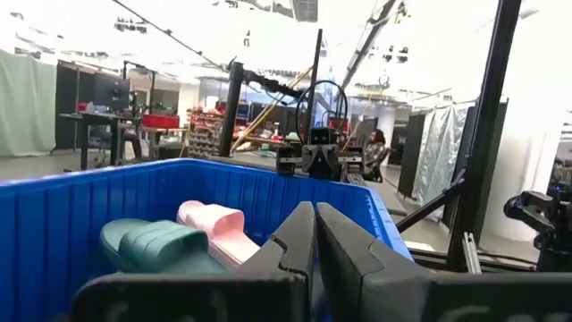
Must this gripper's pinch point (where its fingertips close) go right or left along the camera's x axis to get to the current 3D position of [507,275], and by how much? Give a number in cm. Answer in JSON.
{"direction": "right", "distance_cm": 1.7}

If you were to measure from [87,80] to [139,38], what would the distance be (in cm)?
110.7

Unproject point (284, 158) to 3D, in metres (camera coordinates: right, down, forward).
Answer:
(-0.009, -0.011, 0.635)

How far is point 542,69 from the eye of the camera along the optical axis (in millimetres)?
3183

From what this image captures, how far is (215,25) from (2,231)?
5.334m

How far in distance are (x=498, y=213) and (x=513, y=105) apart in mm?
1298

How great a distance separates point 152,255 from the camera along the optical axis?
1.373 feet

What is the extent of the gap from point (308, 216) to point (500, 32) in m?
0.768

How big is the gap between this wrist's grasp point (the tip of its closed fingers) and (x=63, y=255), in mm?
422

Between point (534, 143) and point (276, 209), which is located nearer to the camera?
point (276, 209)

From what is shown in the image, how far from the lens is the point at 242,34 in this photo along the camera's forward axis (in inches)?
194.91

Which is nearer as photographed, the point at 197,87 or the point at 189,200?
the point at 189,200

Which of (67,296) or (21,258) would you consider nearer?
(21,258)

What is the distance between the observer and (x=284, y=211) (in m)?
0.616

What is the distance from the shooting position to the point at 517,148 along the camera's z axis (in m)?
3.376

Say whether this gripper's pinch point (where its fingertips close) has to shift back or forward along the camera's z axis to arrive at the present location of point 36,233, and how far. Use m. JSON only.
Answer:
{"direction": "forward", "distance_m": 0.232}

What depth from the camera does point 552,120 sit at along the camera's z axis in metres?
3.208

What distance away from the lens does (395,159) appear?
5245mm

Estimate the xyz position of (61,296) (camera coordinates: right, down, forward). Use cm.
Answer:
(-30.2, 17.6, 38.0)

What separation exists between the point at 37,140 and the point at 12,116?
441mm

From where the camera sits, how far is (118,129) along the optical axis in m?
3.956

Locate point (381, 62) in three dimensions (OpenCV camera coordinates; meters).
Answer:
(1.583, -1.737, 4.928)

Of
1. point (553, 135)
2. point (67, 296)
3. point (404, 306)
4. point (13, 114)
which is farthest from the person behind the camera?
point (13, 114)

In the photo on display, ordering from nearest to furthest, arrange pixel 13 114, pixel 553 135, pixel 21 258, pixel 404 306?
pixel 404 306
pixel 21 258
pixel 553 135
pixel 13 114

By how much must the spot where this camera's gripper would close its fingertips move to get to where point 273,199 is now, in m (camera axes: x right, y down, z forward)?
(-0.043, 0.056, 0.511)

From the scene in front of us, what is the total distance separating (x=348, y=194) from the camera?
57.4cm

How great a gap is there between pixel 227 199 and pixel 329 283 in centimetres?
58.8
